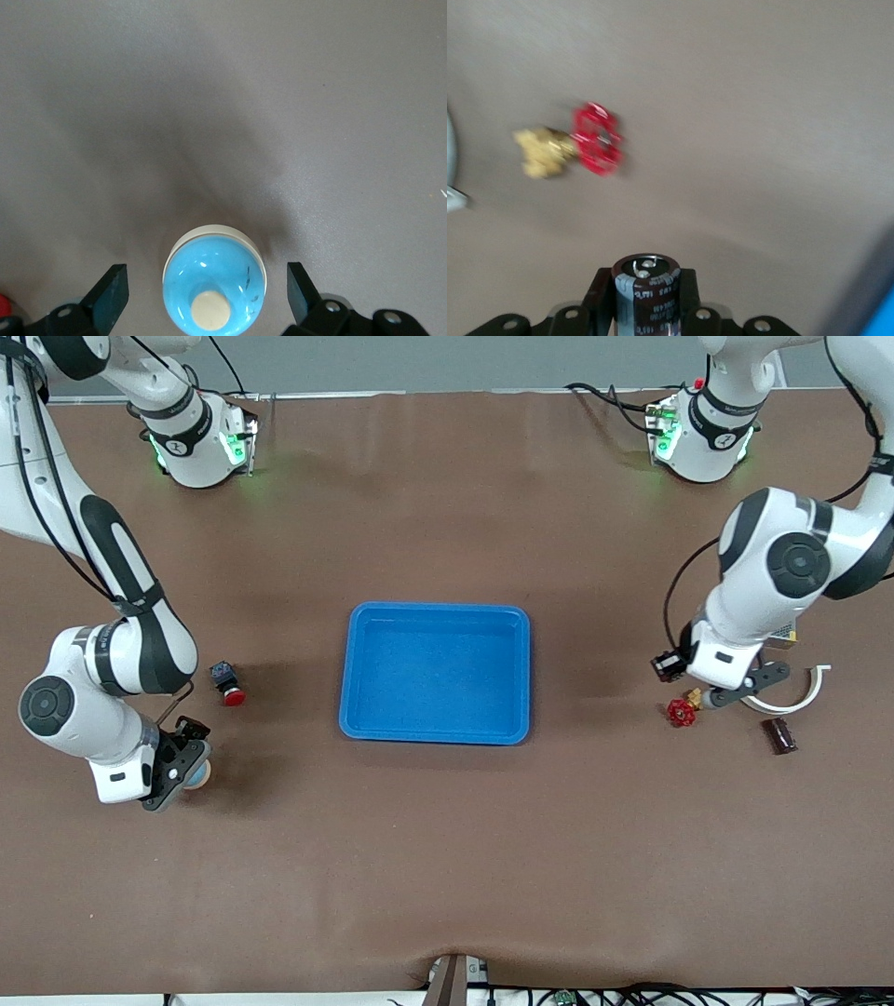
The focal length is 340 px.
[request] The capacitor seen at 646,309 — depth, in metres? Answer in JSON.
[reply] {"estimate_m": 0.138}
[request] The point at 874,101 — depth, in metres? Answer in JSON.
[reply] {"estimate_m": 0.271}
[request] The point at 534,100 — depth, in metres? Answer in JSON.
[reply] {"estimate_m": 0.262}
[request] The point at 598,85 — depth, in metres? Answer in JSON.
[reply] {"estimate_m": 0.261}
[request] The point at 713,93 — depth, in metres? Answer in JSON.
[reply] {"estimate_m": 0.265}
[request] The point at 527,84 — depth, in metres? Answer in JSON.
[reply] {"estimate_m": 0.260}
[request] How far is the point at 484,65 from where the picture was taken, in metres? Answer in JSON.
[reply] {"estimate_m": 0.256}
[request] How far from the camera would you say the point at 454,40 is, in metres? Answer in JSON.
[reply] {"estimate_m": 0.252}
